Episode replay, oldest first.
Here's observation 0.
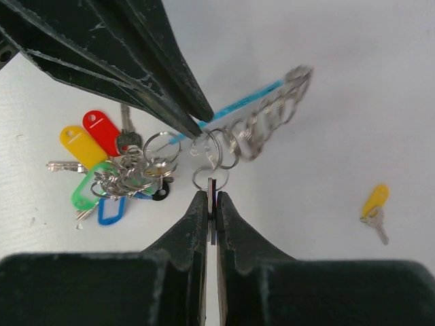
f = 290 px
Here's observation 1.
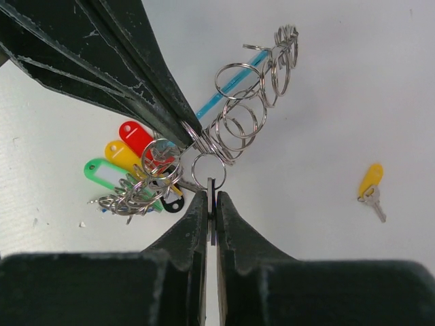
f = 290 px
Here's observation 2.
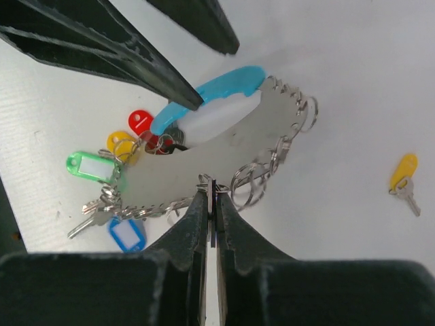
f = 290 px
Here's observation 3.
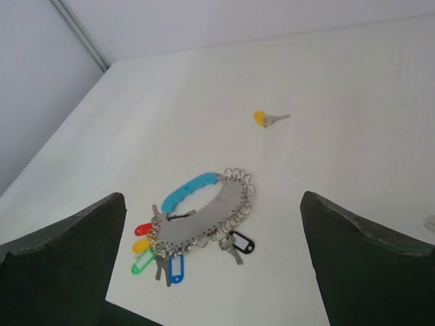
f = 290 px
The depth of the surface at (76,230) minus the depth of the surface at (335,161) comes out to -36 cm.
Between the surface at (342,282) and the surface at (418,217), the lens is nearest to the surface at (342,282).
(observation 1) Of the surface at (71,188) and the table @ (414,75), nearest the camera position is the surface at (71,188).
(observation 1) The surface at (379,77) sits 36 cm from the camera.
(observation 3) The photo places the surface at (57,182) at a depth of 69 cm.
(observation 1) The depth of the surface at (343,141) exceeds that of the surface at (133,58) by 24 cm.
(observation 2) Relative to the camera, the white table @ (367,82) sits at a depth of 32 cm.
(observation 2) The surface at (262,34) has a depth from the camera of 29 cm.
